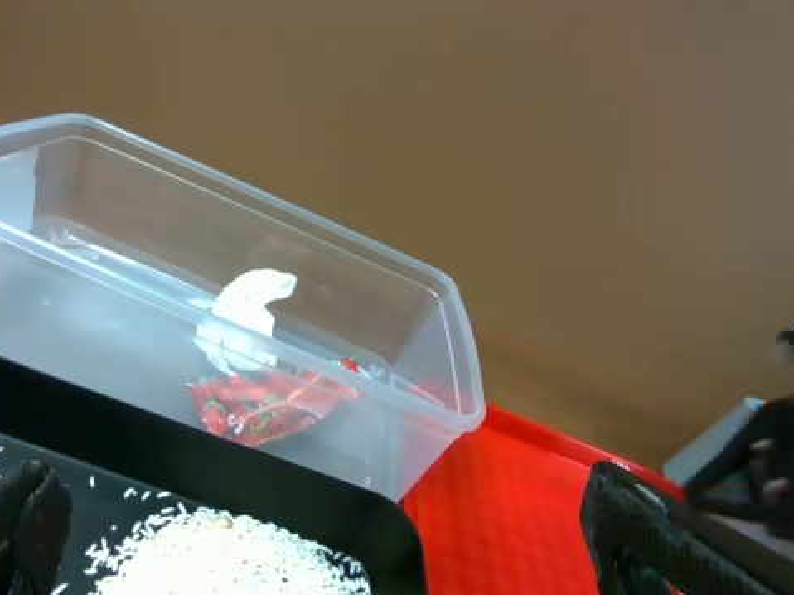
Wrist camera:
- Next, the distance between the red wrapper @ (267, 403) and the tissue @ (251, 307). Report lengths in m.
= 0.114
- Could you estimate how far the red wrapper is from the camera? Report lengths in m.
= 0.274
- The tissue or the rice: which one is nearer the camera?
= rice
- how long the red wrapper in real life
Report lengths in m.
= 0.083
